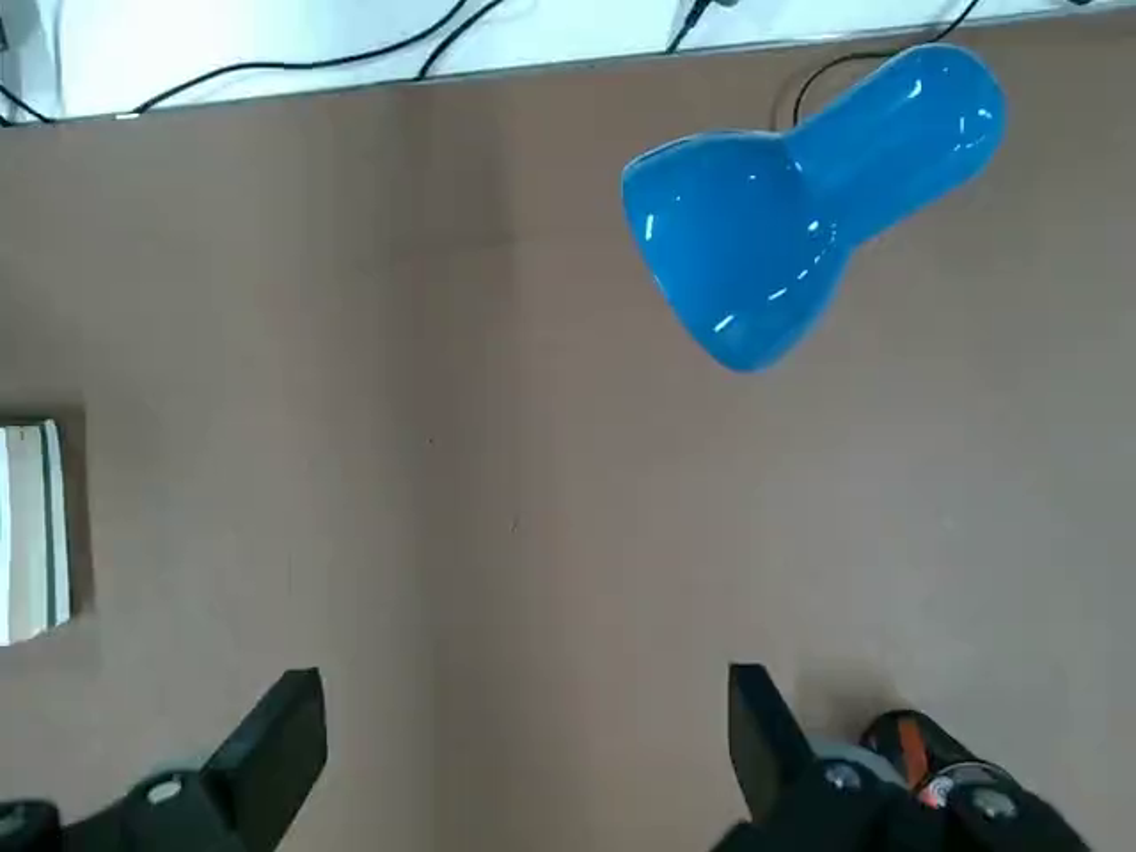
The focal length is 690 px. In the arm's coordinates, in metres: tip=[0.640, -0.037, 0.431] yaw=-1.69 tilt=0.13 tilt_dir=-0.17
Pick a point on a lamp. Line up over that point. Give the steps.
Lamp: at (748, 220)
Going straight down, the gripper lands at: (559, 501)
Offset right in the picture ≈ 0.078 m
Offset up in the picture ≈ 0.136 m
Picture right, in the arm's axes = (cos(yaw), sin(yaw)) = (cos(-1.69), sin(-1.69)) = (-0.119, -0.993)
Picture up, in the arm's axes = (-sin(yaw), cos(yaw)) = (0.993, -0.119)
Move = offset right * picture right + offset up * picture up = 0.078 * (-0.119, -0.993) + 0.136 * (0.993, -0.119) = (0.126, -0.094) m
New position = tip + move = (0.640, -0.037) + (0.126, -0.094) = (0.766, -0.131) m
Length of the move = sqrt(0.126^2 + (-0.094)^2) = 0.157 m
Lined up before the move (within 0.02 m)? 0.157 >= 0.02, so no
